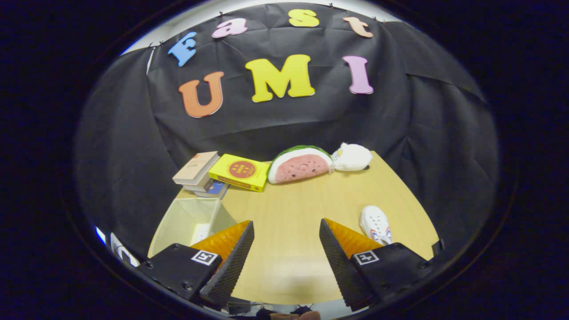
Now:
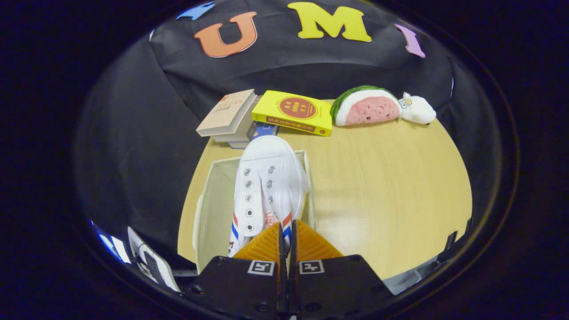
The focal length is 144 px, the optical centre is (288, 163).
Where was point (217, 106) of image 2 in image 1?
[190, 162]
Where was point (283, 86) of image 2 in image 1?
[240, 147]
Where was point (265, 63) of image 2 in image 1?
[227, 128]
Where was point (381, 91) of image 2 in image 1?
[307, 149]
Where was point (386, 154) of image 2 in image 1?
[308, 204]
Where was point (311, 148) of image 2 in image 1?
[247, 201]
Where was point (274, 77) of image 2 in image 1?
[234, 139]
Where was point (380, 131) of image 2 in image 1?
[309, 184]
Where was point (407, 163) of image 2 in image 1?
[330, 209]
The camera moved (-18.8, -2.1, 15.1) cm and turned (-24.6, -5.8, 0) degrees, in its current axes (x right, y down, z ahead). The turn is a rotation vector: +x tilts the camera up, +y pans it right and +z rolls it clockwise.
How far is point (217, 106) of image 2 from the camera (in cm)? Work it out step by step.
In image 1: (190, 162)
Lens distortion: too large to triangulate
Depth: about 51.3 cm
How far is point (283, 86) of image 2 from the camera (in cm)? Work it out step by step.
In image 1: (240, 147)
Lens distortion: too large to triangulate
Depth: about 61.6 cm
